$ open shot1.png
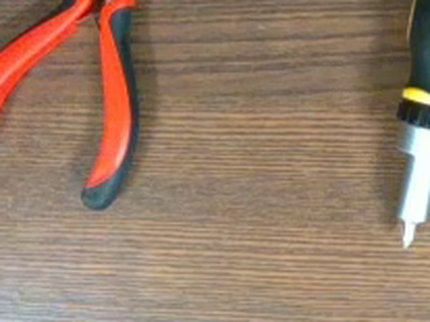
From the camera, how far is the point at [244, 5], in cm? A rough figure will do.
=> approximately 26 cm
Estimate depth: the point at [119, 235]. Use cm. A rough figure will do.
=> approximately 28 cm
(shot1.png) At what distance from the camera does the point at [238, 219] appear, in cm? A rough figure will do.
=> approximately 27 cm
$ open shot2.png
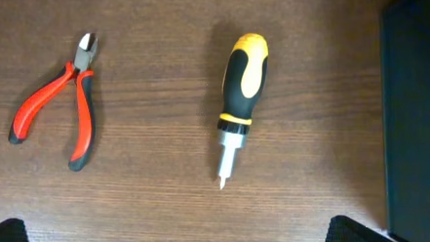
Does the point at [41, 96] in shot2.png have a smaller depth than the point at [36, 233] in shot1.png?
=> yes
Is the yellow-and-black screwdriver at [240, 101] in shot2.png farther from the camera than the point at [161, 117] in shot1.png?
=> no
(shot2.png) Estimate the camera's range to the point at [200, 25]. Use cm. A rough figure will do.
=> approximately 26 cm
